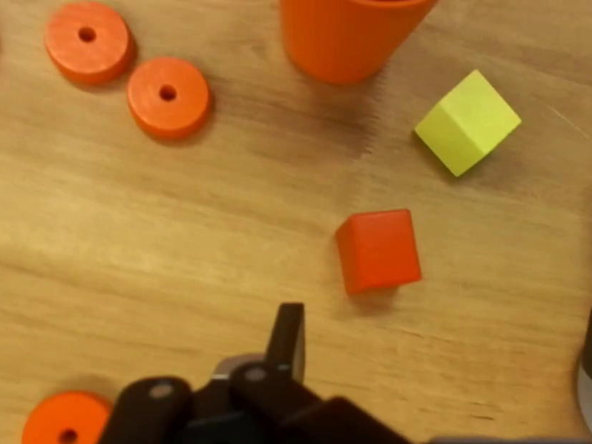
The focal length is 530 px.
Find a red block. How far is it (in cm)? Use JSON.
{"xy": [385, 249], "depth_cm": 22.8}
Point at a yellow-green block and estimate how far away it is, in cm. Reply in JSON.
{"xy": [469, 123], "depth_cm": 25.1}
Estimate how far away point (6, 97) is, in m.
0.237
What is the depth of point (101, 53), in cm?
23.8
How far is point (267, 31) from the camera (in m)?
0.267
